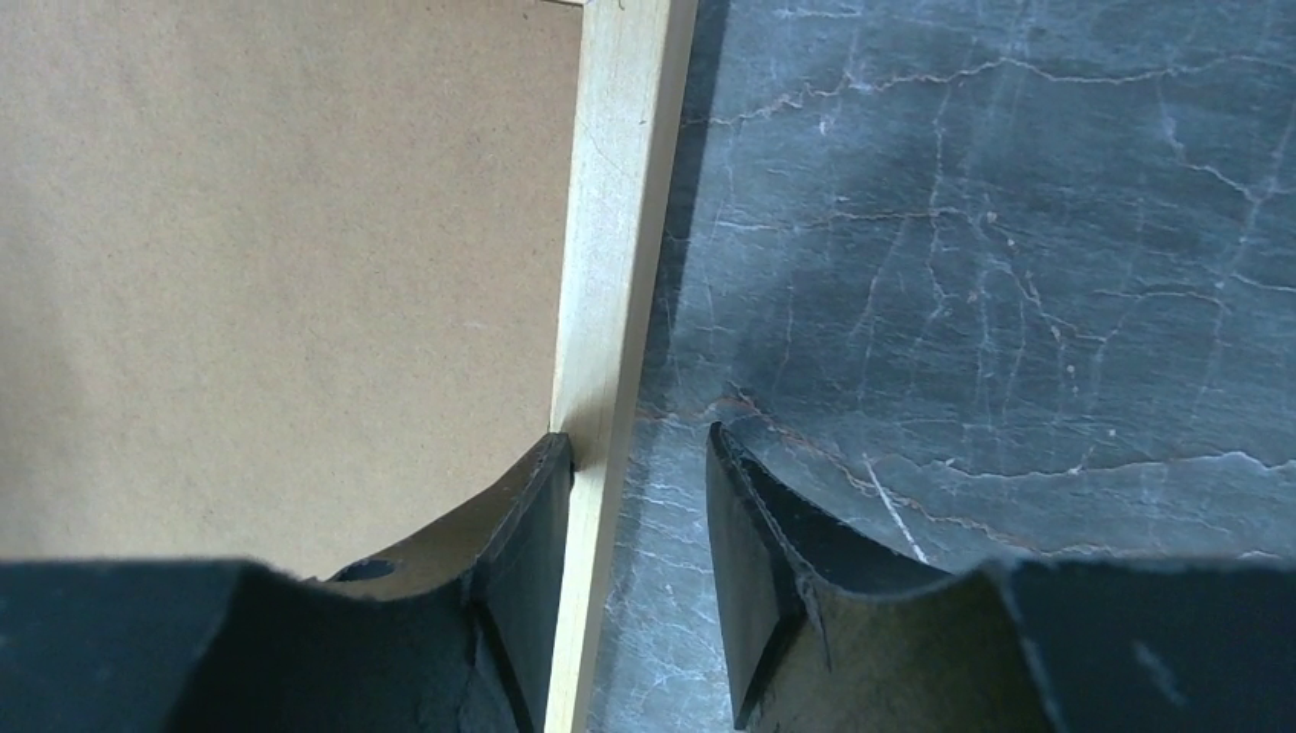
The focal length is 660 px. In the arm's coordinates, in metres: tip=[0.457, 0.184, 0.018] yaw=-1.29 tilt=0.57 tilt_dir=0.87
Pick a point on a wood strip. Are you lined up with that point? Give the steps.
Wood strip: pixel (609, 359)
Where the gripper would land: (653, 421)
Gap right in the image: about -0.009 m
Gap up in the image: about 0.017 m
Image right, in the arm's axes = (cos(yaw), sin(yaw)) = (cos(-1.29), sin(-1.29)) = (0.277, -0.961)
Image up, in the arm's axes = (-sin(yaw), cos(yaw)) = (0.961, 0.277)
Move = gap right * image right + gap up * image up = -0.009 * (0.277, -0.961) + 0.017 * (0.961, 0.277) = (0.014, 0.013) m
Target = tip + move = (0.457, 0.184) + (0.014, 0.013) = (0.471, 0.197) m
Distance to move = sqrt(0.014^2 + 0.013^2) = 0.019 m
Lined up (within 0.02 m)? 0.019 < 0.02, so yes
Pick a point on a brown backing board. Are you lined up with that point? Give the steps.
Brown backing board: pixel (285, 167)
Where the gripper would land: (653, 421)
Gap right in the image: about -0.092 m
Gap up in the image: about 0.056 m
Image right, in the arm's axes = (cos(yaw), sin(yaw)) = (cos(-1.29), sin(-1.29)) = (0.277, -0.961)
Image up, in the arm's axes = (-sin(yaw), cos(yaw)) = (0.961, 0.277)
Move = gap right * image right + gap up * image up = -0.092 * (0.277, -0.961) + 0.056 * (0.961, 0.277) = (0.028, 0.104) m
Target = tip + move = (0.457, 0.184) + (0.028, 0.104) = (0.485, 0.288) m
Distance to move = sqrt(0.028^2 + 0.104^2) = 0.108 m
Lined up (within 0.02 m)? 0.108 >= 0.02, so no
